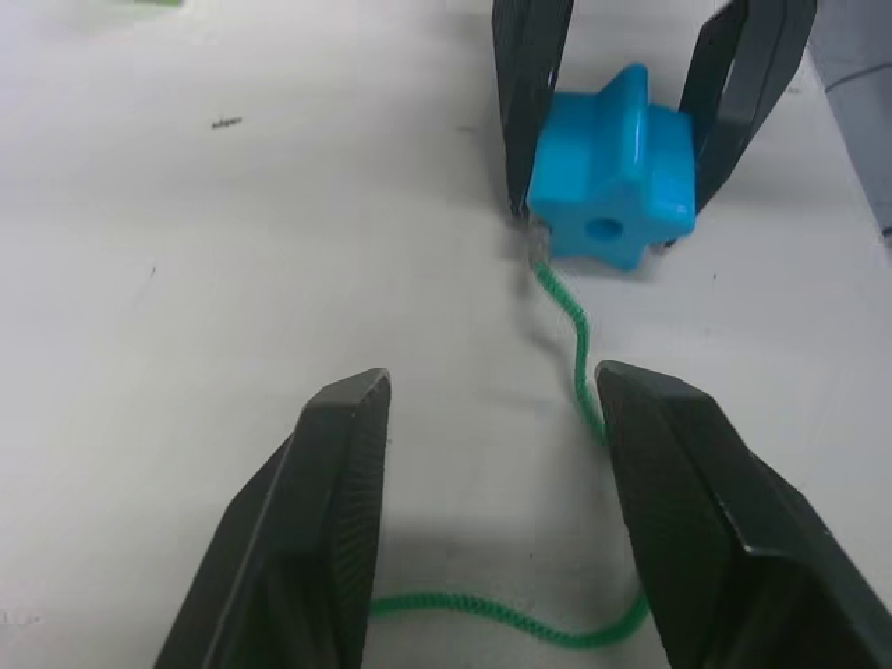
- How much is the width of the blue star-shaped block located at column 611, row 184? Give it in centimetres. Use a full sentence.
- A gripper closing on the blue star-shaped block located at column 611, row 184 needs an opening of about 3.2 cm.
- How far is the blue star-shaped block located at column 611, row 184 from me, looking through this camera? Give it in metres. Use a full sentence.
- The camera sees the blue star-shaped block located at column 611, row 184 at a depth of 0.103 m.
